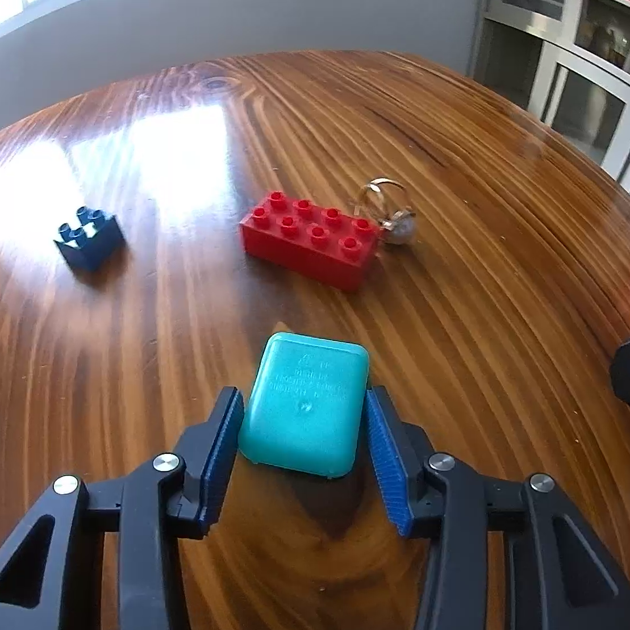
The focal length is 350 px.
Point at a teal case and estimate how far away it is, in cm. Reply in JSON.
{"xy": [306, 412], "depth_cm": 10.7}
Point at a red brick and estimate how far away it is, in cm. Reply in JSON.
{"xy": [309, 247], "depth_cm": 15.8}
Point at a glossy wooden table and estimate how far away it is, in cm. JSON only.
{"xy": [476, 165], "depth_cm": 25.2}
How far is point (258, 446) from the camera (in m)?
0.10
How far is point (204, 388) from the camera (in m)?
0.13
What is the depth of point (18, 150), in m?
0.32
